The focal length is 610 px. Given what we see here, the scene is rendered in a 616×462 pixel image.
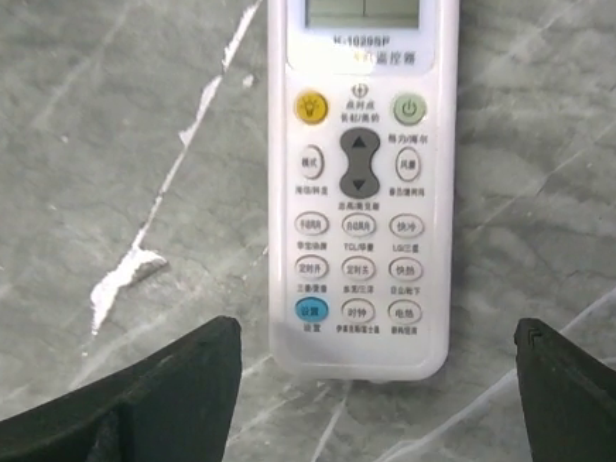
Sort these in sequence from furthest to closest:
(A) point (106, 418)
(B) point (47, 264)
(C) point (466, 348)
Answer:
(B) point (47, 264), (C) point (466, 348), (A) point (106, 418)

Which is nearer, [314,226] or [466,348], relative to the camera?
[314,226]

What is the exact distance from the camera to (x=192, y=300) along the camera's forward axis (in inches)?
7.72

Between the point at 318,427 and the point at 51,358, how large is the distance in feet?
0.287

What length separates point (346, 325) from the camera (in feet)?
0.541

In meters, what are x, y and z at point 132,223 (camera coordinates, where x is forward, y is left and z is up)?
(0.197, 0.053, 0.002)

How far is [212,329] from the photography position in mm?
136

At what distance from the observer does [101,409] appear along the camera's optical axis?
0.091 m

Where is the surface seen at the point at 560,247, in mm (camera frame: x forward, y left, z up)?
(175, -75, -5)

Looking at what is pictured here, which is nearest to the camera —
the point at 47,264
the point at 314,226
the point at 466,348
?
the point at 314,226

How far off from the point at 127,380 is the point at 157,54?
116 mm

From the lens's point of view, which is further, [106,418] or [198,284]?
[198,284]

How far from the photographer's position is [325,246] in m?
0.164

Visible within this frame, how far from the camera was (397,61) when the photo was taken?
0.512 ft

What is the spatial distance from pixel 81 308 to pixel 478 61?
0.469 feet

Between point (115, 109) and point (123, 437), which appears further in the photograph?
point (115, 109)

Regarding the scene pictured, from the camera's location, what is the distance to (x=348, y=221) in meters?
0.160

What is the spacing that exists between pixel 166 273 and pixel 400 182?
8.1 cm

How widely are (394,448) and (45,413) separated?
0.124m

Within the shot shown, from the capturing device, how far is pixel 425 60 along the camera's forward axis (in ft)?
0.508

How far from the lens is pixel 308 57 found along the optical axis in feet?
0.524

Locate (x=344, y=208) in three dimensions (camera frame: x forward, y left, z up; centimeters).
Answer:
(16.2, -1.0, 0.6)

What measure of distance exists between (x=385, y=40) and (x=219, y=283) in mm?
88
